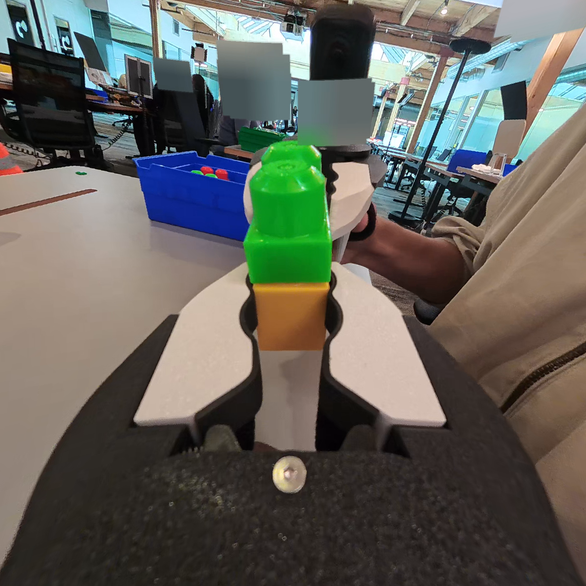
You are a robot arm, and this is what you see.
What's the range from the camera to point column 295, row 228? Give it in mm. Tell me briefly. Estimated at 95 mm.
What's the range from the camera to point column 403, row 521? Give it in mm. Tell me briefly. Estimated at 45 mm.
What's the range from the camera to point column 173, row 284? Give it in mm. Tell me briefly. Estimated at 345 mm.
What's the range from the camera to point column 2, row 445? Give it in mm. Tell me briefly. Estimated at 172 mm.
